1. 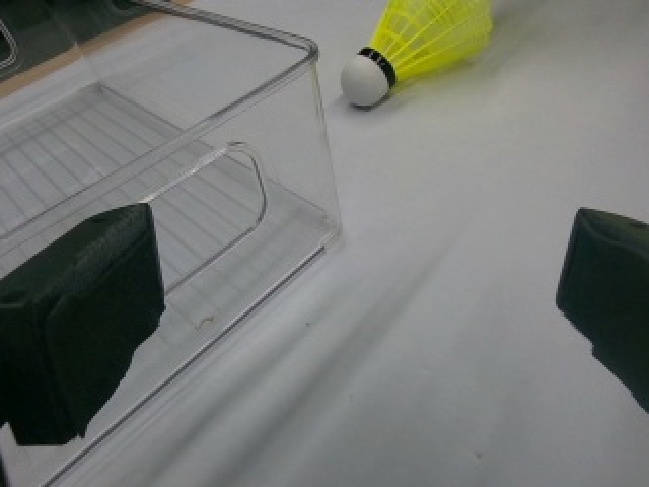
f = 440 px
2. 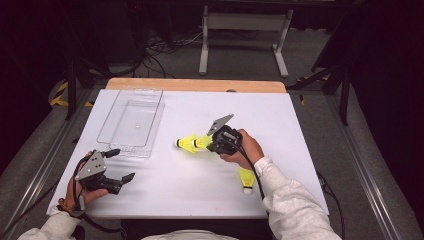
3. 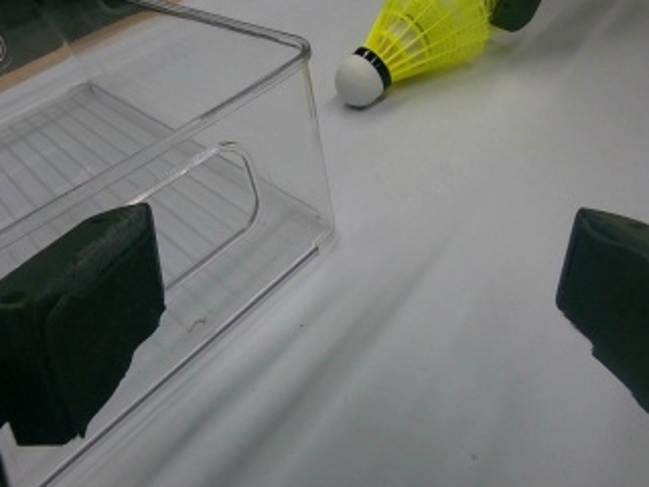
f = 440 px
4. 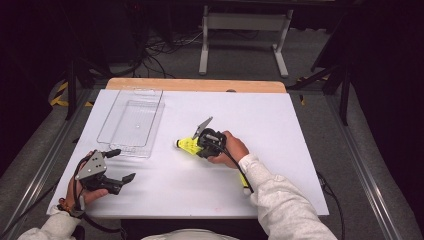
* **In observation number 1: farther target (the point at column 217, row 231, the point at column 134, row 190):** point at column 217, row 231
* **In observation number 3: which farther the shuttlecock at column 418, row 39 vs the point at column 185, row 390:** shuttlecock at column 418, row 39
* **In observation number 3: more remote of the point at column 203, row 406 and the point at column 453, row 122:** point at column 453, row 122
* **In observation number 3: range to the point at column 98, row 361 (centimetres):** 7.2
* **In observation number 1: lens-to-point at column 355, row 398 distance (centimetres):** 13.8
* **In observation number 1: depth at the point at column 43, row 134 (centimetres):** 28.4
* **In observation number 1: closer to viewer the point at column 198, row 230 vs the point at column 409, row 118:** point at column 198, row 230
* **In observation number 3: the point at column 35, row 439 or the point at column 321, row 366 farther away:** point at column 321, row 366
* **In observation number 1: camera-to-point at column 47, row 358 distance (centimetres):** 6.1
